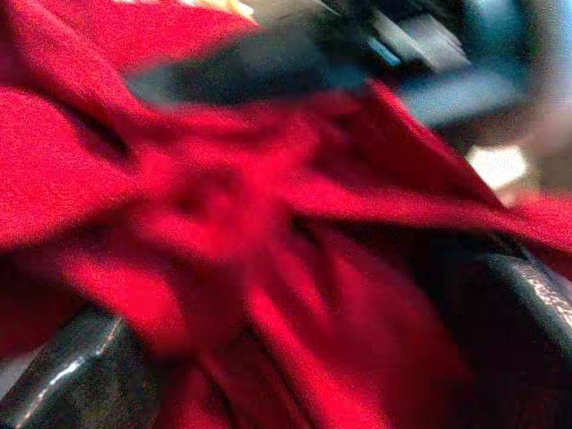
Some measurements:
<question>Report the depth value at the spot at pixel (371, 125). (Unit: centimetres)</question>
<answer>About 7.6 cm</answer>
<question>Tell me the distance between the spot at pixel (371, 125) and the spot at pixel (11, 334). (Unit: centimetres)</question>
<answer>About 8.2 cm</answer>
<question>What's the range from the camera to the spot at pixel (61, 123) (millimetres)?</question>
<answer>About 67 mm</answer>
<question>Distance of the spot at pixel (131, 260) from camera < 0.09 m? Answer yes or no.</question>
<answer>Yes</answer>
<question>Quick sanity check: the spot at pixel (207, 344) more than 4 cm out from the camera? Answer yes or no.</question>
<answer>Yes</answer>
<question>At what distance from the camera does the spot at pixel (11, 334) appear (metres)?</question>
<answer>About 0.069 m</answer>
